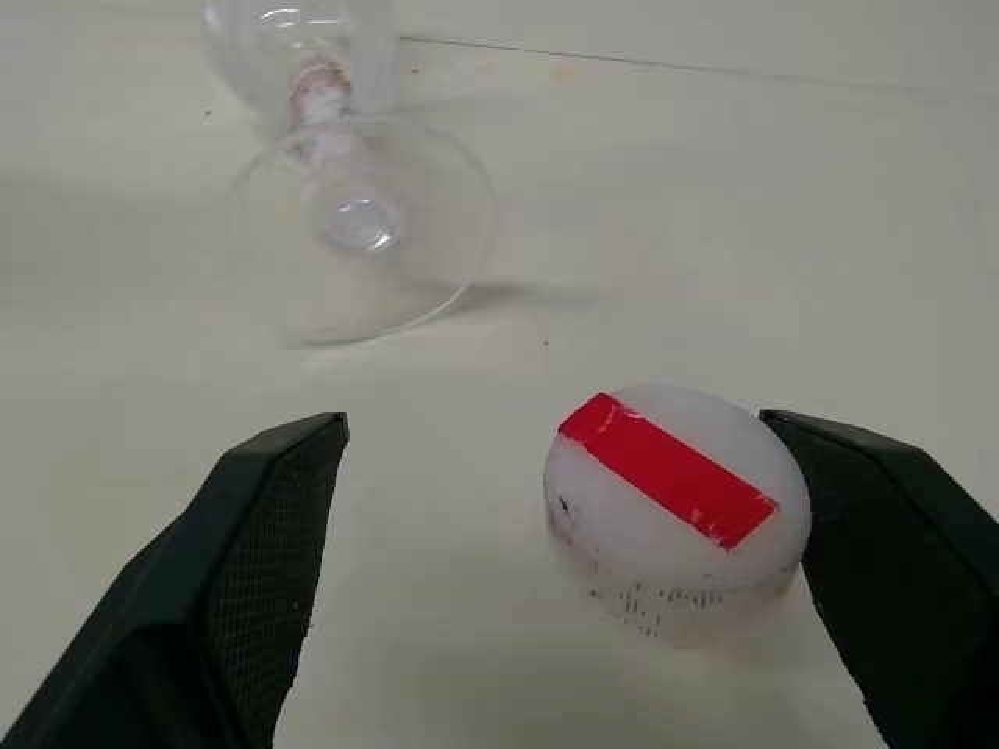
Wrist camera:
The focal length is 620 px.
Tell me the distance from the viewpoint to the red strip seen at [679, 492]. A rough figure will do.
It's about 0.08 meters away.
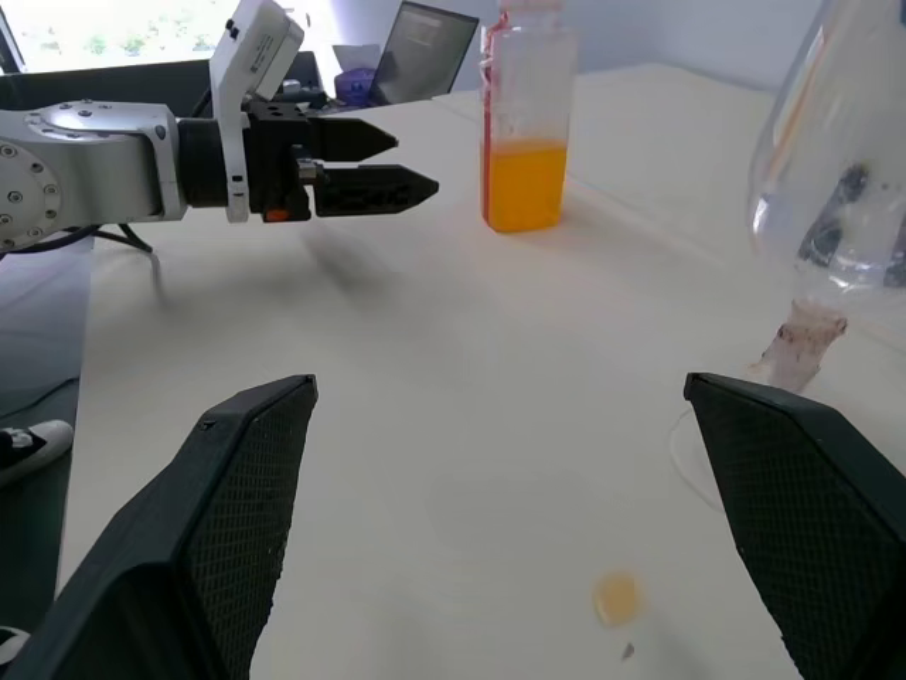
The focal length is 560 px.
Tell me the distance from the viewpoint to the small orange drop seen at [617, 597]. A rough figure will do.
It's about 0.19 meters away.
